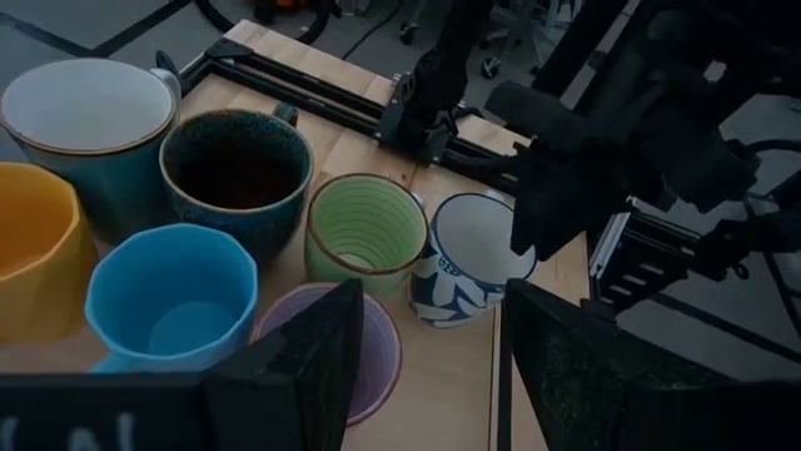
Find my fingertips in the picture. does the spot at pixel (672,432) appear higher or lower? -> In the picture, the spot at pixel (672,432) appears lower than the fingertips.
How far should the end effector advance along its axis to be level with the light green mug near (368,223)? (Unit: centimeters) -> I'd say 22.0 cm.
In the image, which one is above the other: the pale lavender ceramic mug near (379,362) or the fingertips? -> In the image, the fingertips are above the pale lavender ceramic mug near (379,362).
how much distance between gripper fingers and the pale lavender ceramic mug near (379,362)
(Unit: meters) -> It's 0.165 m.
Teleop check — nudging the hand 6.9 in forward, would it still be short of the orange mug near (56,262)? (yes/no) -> No.
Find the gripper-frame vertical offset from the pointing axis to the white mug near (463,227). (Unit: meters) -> The up/down move of the end effector in its own frame that lines it up with the white mug near (463,227) is 0.055 m down.
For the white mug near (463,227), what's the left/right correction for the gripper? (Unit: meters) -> Just about 0.038 m to the right.
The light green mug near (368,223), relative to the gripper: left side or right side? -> For the light green mug near (368,223), it's left.
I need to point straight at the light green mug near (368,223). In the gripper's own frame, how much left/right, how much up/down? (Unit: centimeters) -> You'd move 4.0 cm to the left and 5.4 cm down.
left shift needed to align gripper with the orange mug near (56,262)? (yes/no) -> Yes.
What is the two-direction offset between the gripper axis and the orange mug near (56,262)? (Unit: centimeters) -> To line the gripper up with the orange mug near (56,262) in its own frame, it should move 20.7 cm to the left and 4.0 cm down.
